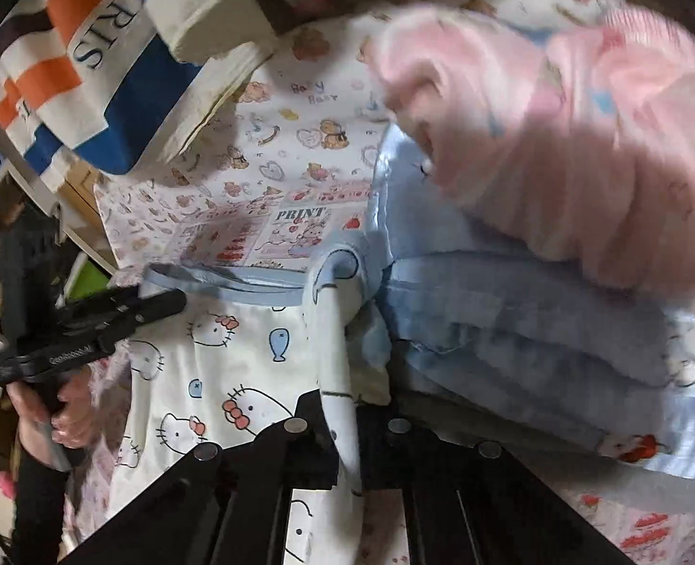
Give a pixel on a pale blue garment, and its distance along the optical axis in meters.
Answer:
(513, 324), 0.062 meters

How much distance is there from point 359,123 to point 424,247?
0.648ft

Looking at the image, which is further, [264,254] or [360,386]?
[264,254]

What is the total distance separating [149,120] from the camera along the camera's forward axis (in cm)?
19.9

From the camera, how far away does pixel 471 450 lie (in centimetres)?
6.6

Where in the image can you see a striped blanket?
(75, 85)

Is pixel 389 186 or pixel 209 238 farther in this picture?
pixel 209 238

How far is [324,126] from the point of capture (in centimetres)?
24.4

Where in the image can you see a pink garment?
(585, 128)

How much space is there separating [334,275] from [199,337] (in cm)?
15.2

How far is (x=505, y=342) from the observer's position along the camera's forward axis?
0.066 meters

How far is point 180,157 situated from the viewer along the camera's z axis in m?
0.315

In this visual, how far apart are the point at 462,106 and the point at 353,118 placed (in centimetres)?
21.5

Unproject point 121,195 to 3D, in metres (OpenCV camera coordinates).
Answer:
(-0.447, -0.177, 0.434)

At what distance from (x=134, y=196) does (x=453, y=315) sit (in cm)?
58.0

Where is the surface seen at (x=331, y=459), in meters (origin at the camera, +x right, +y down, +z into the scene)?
(-0.005, 0.049, 0.071)

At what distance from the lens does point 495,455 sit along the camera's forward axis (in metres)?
0.061

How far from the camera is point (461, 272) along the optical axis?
71mm

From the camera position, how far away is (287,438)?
0.237ft

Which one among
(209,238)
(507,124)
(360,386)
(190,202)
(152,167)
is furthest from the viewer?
(190,202)
